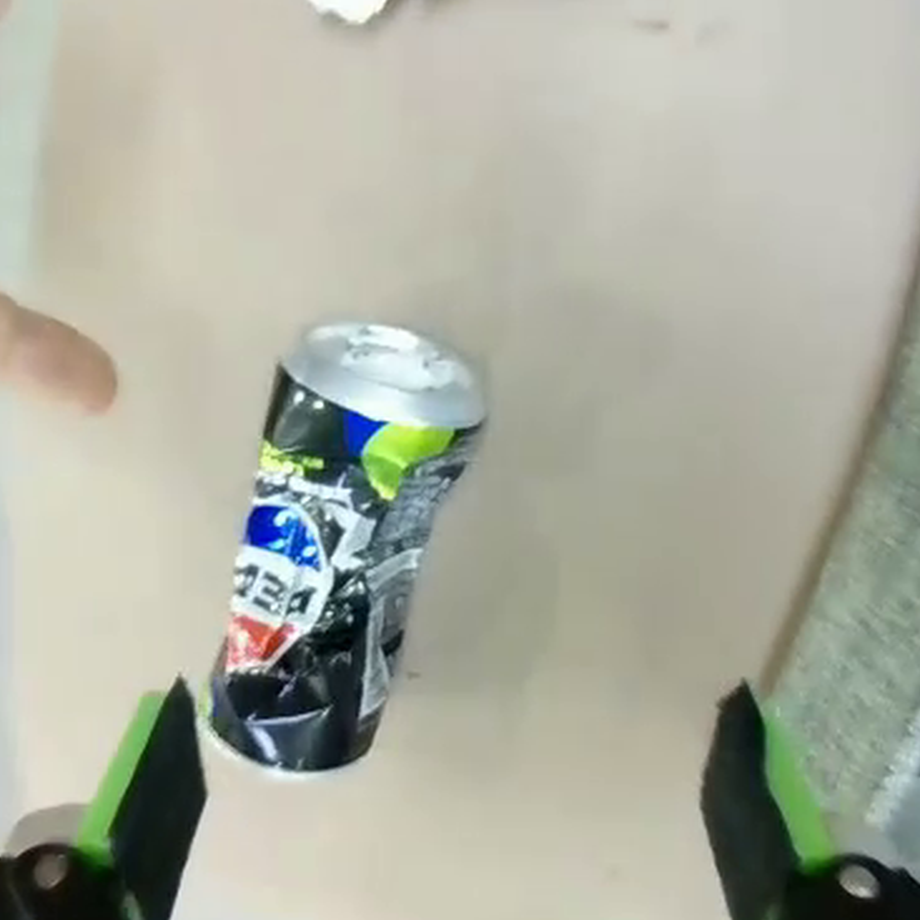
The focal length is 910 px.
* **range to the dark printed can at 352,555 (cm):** 21.5
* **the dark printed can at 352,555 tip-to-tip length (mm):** 120
